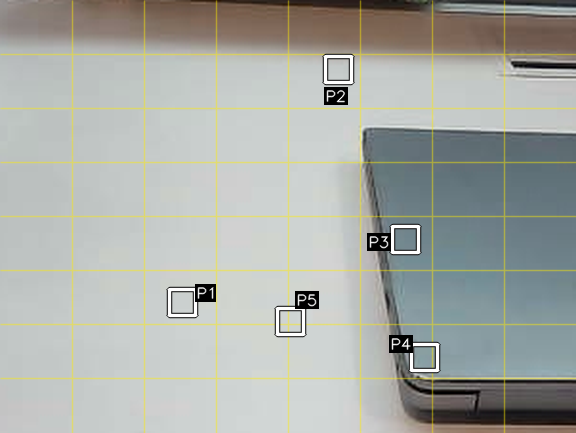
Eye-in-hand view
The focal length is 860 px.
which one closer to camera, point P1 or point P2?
point P1
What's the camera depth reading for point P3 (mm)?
390 mm
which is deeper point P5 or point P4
point P5
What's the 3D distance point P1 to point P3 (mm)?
104 mm
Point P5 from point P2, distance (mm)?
311 mm
